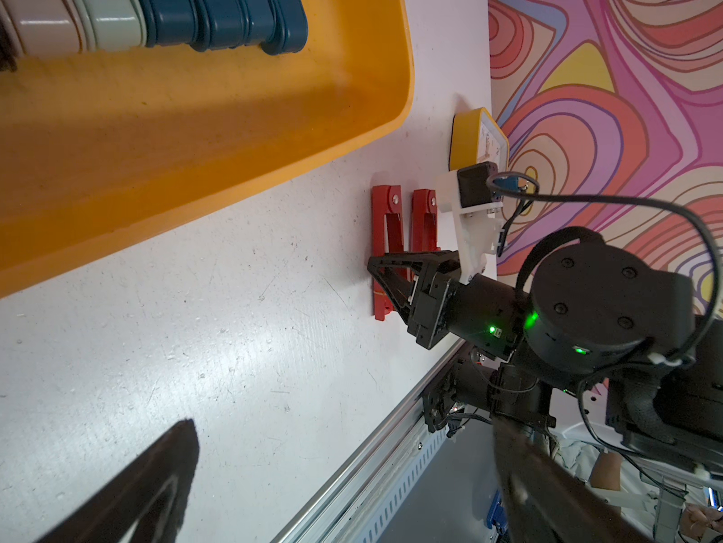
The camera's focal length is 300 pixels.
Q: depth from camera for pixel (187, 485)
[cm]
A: 8.9 cm
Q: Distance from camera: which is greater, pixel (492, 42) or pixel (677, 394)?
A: Pixel (492, 42)
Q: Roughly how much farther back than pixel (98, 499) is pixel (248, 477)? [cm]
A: 18.4 cm
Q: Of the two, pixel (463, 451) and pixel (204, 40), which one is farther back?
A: Pixel (463, 451)
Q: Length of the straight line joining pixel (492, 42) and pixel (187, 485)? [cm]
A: 78.1 cm
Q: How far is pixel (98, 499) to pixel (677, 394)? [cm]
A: 27.8 cm
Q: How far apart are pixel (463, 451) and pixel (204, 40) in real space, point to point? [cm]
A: 67.2 cm
